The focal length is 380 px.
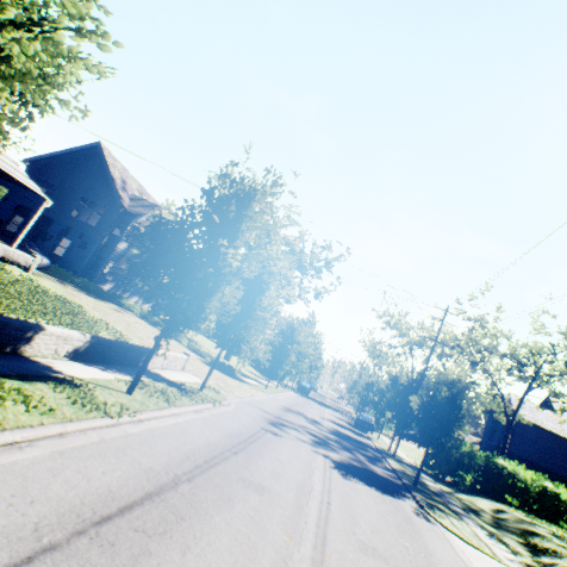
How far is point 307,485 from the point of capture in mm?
10640

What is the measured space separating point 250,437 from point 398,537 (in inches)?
211

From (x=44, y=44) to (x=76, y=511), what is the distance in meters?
5.05

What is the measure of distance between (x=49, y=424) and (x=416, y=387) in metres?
28.5

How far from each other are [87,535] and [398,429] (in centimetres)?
2873

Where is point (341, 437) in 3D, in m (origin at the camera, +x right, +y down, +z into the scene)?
(3.85, 9.86, 25.00)

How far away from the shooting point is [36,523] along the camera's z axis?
14.7 ft

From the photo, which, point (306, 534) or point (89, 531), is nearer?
point (89, 531)

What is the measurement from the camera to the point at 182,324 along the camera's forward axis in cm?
1078

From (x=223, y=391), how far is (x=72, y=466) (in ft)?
48.0

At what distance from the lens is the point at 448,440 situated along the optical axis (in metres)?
17.7

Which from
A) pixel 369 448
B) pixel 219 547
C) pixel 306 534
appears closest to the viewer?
pixel 219 547

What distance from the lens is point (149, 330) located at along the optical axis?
28.1m

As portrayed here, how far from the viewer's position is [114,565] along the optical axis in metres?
4.38

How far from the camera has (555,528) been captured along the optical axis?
930 inches

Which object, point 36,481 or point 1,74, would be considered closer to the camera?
point 1,74

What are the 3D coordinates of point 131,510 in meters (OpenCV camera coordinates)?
(-2.02, 3.05, 5.56)

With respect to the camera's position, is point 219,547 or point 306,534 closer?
point 219,547

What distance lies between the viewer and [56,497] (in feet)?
16.8

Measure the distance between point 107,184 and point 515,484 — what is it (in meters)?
40.6

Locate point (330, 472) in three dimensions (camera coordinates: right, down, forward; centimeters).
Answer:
(169, 645, 1346)

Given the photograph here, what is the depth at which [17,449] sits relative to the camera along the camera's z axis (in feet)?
19.1

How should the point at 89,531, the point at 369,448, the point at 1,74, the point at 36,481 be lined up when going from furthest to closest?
the point at 369,448
the point at 36,481
the point at 89,531
the point at 1,74
